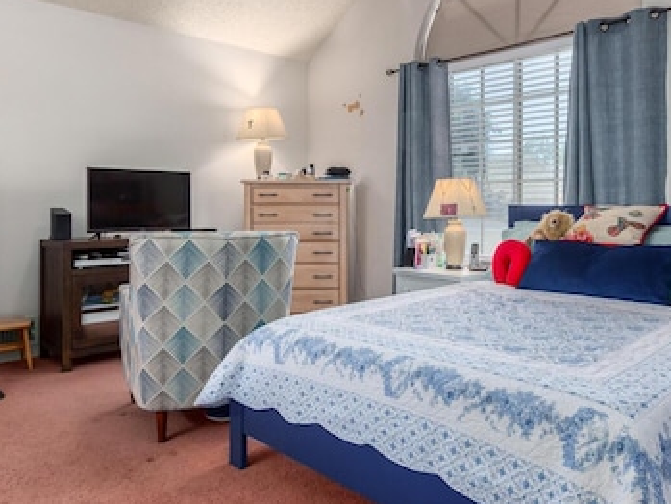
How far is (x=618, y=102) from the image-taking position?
126 inches

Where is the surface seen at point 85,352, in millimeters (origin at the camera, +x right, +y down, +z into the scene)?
(-1618, 642, 3930)

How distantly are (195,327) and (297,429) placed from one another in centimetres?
75

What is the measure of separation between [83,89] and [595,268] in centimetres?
372

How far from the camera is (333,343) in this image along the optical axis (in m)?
1.98

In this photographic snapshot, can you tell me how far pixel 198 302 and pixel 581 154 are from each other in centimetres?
238

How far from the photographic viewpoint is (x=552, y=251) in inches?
113

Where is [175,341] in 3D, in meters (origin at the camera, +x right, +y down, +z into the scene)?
(-0.68, 0.38, 2.57)

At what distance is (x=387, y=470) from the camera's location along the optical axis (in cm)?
178

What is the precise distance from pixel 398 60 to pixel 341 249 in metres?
1.63

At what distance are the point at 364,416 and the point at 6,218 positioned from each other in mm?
3268

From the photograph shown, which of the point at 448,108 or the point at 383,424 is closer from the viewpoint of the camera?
the point at 383,424

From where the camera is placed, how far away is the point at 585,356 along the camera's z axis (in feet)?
5.61

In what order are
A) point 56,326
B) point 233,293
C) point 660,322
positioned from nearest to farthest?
point 660,322, point 233,293, point 56,326

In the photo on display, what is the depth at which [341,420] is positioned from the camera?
188 centimetres

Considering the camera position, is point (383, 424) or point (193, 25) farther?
point (193, 25)

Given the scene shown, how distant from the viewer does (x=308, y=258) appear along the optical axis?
4739 mm

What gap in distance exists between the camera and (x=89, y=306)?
395 centimetres

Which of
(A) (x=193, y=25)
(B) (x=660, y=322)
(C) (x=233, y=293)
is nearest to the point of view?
(B) (x=660, y=322)

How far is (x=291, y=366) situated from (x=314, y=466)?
1.13ft

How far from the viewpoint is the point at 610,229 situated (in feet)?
9.58

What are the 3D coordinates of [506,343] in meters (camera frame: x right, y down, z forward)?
(0.57, 0.30, 1.89)

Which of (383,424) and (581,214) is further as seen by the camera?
(581,214)
